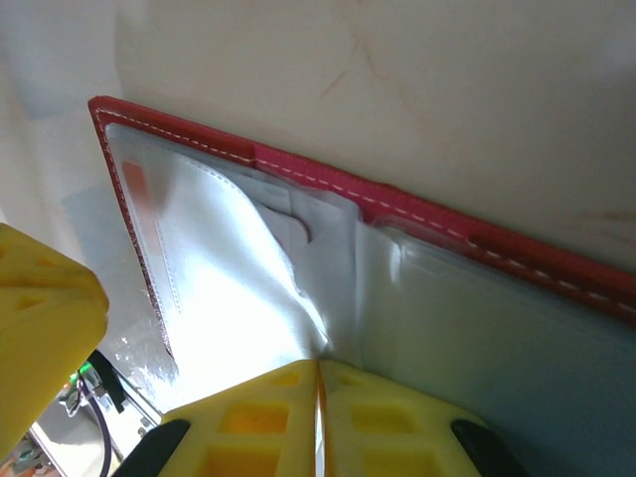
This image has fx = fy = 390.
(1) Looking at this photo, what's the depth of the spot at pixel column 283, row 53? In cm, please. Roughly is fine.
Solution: Roughly 6 cm
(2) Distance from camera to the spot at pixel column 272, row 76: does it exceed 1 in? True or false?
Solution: True
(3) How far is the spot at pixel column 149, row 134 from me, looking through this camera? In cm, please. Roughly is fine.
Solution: Roughly 9 cm
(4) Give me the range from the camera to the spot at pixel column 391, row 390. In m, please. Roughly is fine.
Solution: Roughly 0.07 m
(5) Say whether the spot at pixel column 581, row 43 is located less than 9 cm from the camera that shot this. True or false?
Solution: True
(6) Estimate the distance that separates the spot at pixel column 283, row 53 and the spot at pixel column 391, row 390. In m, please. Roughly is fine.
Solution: Roughly 0.06 m
